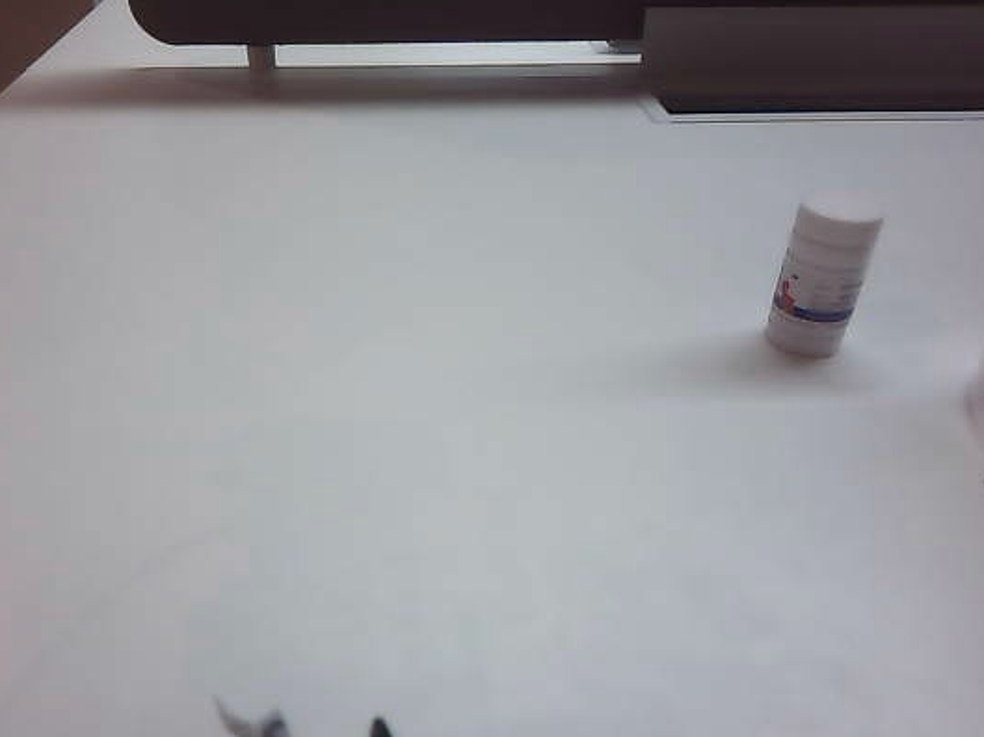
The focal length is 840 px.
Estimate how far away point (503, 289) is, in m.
0.42
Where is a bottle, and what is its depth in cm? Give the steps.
Pixel: (837, 224)
Endpoints: (796, 352), (847, 194)
Apparent size = √((847 - 796)² + (352 - 194)²) = 166 px
Real size ≈ 6.7 cm
Distance from the camera = focal length × real size / apparent size = 840 × 6.7 / 166 = 33.9 cm
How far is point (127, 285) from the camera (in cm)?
42.4
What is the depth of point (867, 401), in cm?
34.4
